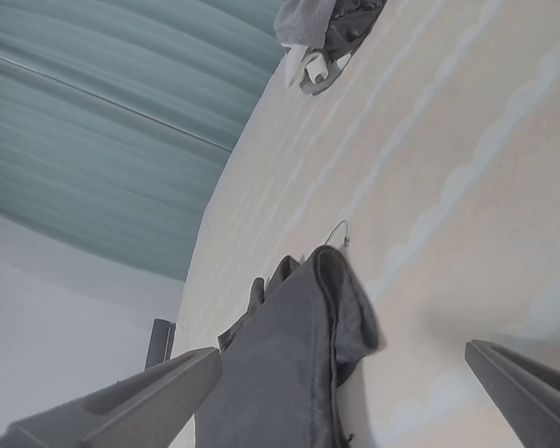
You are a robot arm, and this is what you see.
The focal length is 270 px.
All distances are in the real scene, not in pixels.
Q1. How far is the spot at pixel (377, 423) located from the spot at pixel (223, 15)?
A1. approximately 68.7 inches

Q2. How far is the spot at pixel (449, 153) located from the spot at pixel (216, 81)?
A2. approximately 67.0 inches

Q3. How far is the spot at pixel (417, 393) located from the spot at pixel (467, 213)?
A3. approximately 3.6 inches

Q4. Compute the depth of the spot at pixel (305, 4) in camera coordinates.
A4. approximately 11.2 inches

Q5. depth of the spot at pixel (216, 81) relative to the spot at pixel (449, 153), how much more
A5. approximately 55.3 inches

